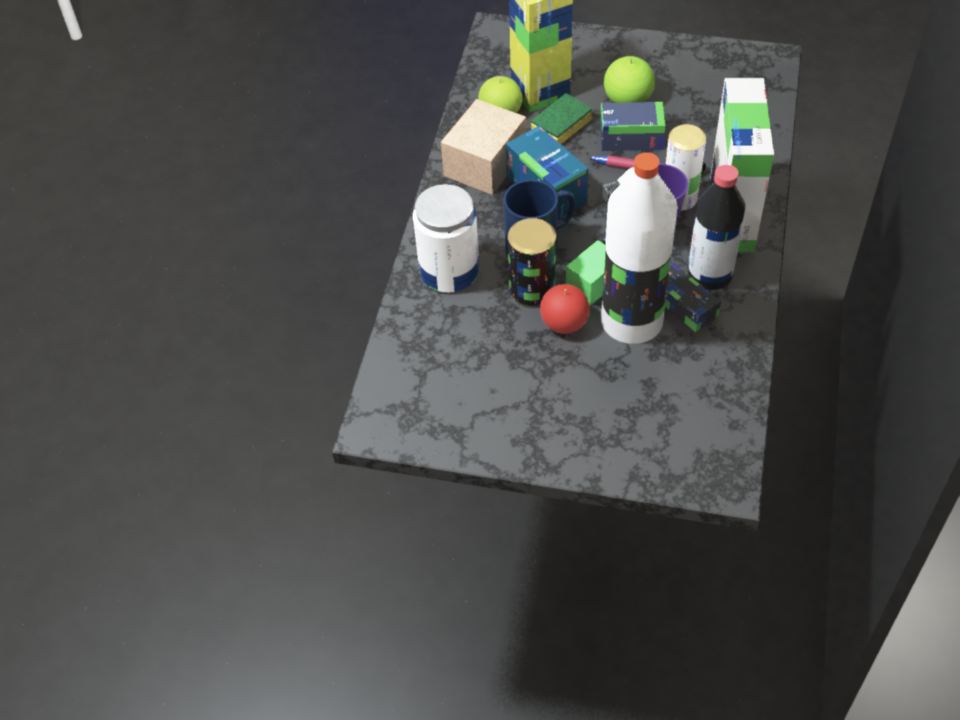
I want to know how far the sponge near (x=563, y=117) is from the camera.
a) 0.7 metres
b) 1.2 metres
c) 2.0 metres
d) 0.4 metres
c)
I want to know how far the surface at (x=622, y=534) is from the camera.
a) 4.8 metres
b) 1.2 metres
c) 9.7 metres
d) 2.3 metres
d)
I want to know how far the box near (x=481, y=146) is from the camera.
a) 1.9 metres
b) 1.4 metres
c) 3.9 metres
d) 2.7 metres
a)
